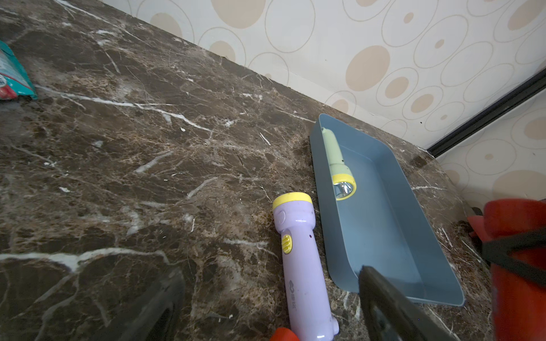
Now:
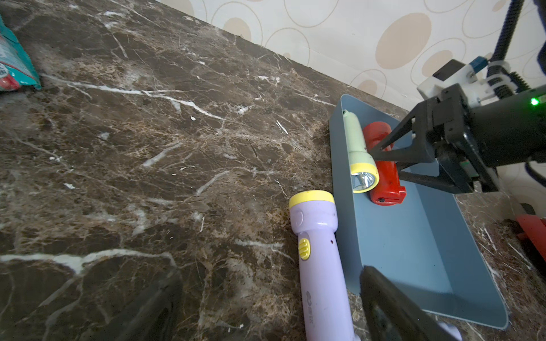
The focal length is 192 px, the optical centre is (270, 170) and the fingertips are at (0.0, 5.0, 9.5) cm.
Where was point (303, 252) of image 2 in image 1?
[286, 246]
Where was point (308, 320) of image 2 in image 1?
[291, 306]
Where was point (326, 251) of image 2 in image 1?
[306, 244]
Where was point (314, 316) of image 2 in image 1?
[296, 301]
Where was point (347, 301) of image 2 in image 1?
[324, 287]
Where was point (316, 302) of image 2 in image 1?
[297, 289]
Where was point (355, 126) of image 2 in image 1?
[332, 141]
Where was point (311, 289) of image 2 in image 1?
[293, 278]
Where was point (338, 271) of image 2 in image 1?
[316, 261]
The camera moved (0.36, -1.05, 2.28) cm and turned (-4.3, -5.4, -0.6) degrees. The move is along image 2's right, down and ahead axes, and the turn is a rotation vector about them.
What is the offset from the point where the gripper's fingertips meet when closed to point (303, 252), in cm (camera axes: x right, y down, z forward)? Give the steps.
Same point in image 1: (286, 246)
Lens distortion: small
With the camera's turn undone = (286, 246) rotated by (4.3, 5.4, 0.6) degrees = (303, 231)
Shift in y = 231 − 252 = -21 px
Pixels from centre = 231 − 170 = 61 px
Depth = (focal length × move down − pixels from centre × move ahead) ÷ shift = (192 × (-1.05) − 61 × 2.28) ÷ (-21) = (-201.6 − 139.08) ÷ (-21) = -340.68 ÷ (-21) = 16.2 cm
Right of the camera ≈ 2.8 cm
Down from the camera ≈ 6.5 cm
From the fingertips = (right, down, depth) − fingertips = (2.8, 6.5, 16.2) − (0.0, 5.0, 9.5) = (2.8, 1.5, 6.7) cm
Is that point where the fingertips would close? no
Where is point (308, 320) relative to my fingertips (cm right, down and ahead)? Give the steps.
Same point in image 1: (291, 306)
Lens distortion: small
With the camera's turn undone = (291, 306) rotated by (4.3, 5.4, 0.6) degrees = (307, 287)
Shift in y = 287 − 320 = -33 px
Pixels from centre = 287 − 170 = 117 px
Depth = (focal length × move down − pixels from centre × move ahead) ÷ shift = (192 × (-1.05) − 117 × 2.28) ÷ (-33) = (-201.6 − 266.76) ÷ (-33) = -468.36 ÷ (-33) = 14.2 cm
Right of the camera ≈ 2.8 cm
Down from the camera ≈ 10.5 cm
From the fingertips = (right, down, depth) − fingertips = (2.8, 10.5, 14.2) − (0.0, 5.0, 9.5) = (2.8, 5.5, 4.7) cm
Is that point where the fingertips would close? no
